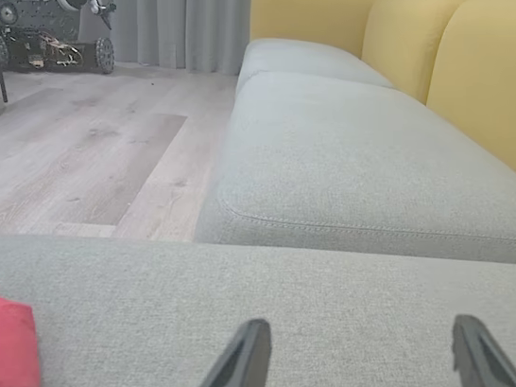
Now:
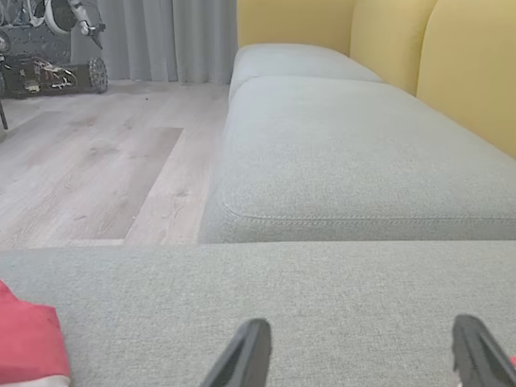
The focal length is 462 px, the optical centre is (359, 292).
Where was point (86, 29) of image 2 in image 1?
[96, 8]
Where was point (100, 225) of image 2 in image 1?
[94, 209]
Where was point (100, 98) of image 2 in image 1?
[105, 79]
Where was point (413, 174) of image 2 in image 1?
[422, 186]
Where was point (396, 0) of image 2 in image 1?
[412, 7]
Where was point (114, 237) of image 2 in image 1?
[107, 222]
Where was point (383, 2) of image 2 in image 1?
[399, 7]
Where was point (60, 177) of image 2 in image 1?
[56, 156]
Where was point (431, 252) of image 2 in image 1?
[440, 272]
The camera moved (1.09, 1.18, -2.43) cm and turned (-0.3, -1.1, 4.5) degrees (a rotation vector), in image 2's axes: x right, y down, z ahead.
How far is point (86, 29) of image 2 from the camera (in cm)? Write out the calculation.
Match in image 1: (96, 8)
Lens distortion: too large to triangulate
Depth by eye ~ 269.7 cm
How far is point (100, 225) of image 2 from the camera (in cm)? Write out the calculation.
Match in image 1: (94, 209)
Lens distortion: small
Without the rotation = (94, 209) rotated by (0.3, 1.1, -4.5) degrees = (100, 228)
Shift in y = 228 - 225 = 3 px, too small to triangulate
Depth by eye ~ 126.1 cm
